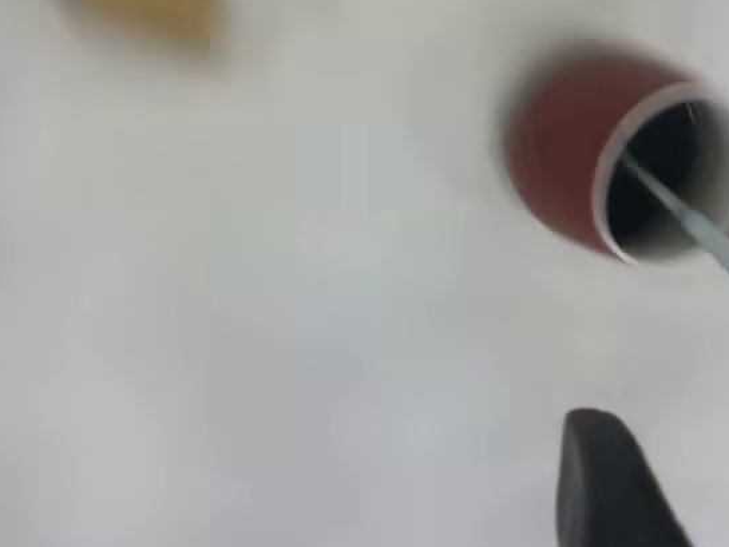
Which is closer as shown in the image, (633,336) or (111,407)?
(111,407)

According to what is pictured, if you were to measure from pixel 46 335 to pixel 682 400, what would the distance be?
1.306ft

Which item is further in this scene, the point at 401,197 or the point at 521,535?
the point at 521,535

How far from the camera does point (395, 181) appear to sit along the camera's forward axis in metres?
0.420

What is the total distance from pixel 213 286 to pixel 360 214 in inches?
3.27

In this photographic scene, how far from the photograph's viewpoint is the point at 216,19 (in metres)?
0.357

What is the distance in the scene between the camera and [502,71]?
411 mm

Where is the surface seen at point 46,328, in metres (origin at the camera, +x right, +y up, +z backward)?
(-0.152, -0.026, -0.399)

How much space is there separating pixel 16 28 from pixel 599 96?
0.810 feet

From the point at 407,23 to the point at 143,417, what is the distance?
0.241m

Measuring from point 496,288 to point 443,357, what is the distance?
51 mm

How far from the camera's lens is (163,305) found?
41.2cm

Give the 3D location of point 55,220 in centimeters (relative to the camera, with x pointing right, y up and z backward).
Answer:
(-14.0, 2.4, -37.9)

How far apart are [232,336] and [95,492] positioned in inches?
4.43

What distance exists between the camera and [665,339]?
51.9cm

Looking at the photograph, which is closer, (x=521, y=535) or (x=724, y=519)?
(x=521, y=535)

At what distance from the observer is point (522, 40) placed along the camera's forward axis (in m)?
0.407

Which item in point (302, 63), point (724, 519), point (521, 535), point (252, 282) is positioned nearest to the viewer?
point (302, 63)

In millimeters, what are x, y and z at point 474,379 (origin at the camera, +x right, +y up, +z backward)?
(65, -63, -486)

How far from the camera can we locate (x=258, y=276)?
1.378 feet

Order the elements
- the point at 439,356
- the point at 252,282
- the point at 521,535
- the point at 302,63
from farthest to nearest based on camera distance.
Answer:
the point at 521,535
the point at 439,356
the point at 252,282
the point at 302,63

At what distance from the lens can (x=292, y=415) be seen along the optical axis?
0.460 m

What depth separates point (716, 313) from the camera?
52.3 cm
